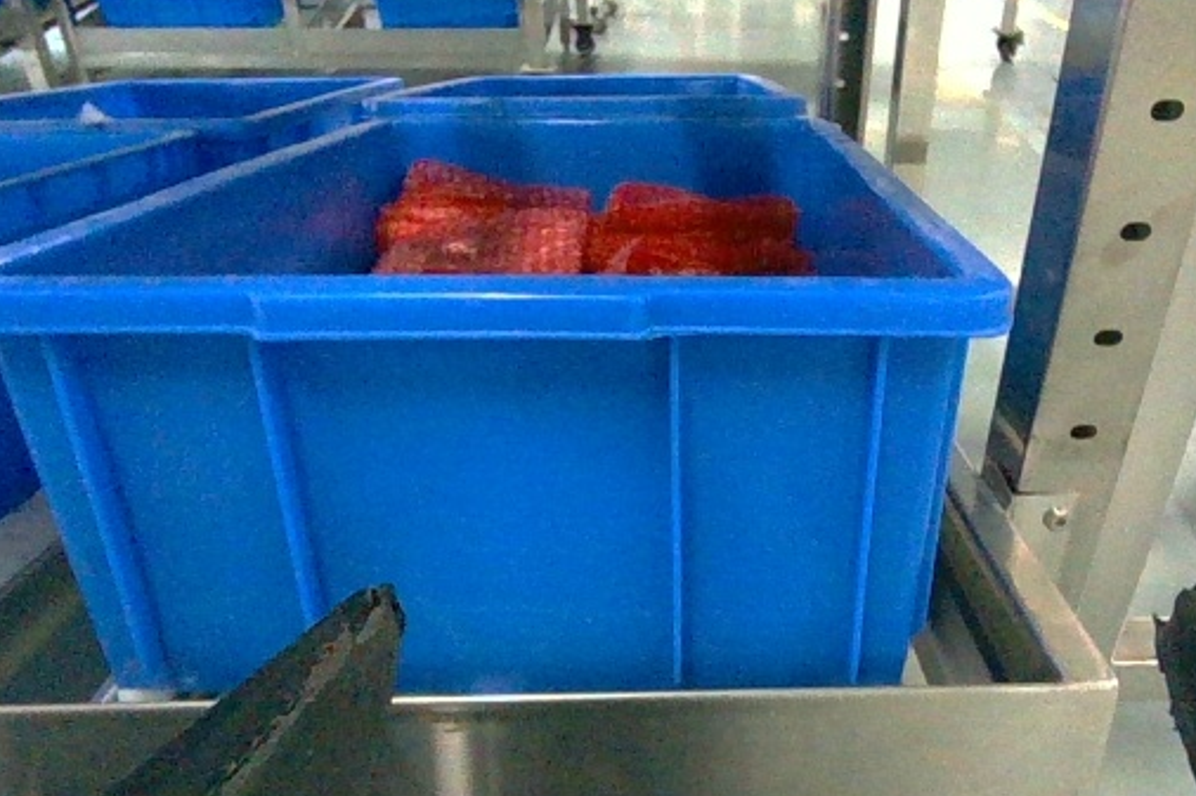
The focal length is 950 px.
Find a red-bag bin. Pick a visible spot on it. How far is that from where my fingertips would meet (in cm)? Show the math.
Where the fingertips would meet: at (774, 610), depth ≈ 10.1 cm
Red-bag bin: at (485, 431), depth ≈ 31.1 cm
Ahead = object depth − fingertip depth = 31.1 − 10.1 = 21.0 cm
Right of the fingertips ≈ -7.6 cm
Down from the fingertips ≈ -1.1 cm
Total distance = √(ahead² + right² + down²) = √(21.0² + (-7.6)² + (-1.1)²) = 22.4 cm
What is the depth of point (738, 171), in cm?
73.5
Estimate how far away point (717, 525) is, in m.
0.328
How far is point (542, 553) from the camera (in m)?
0.333
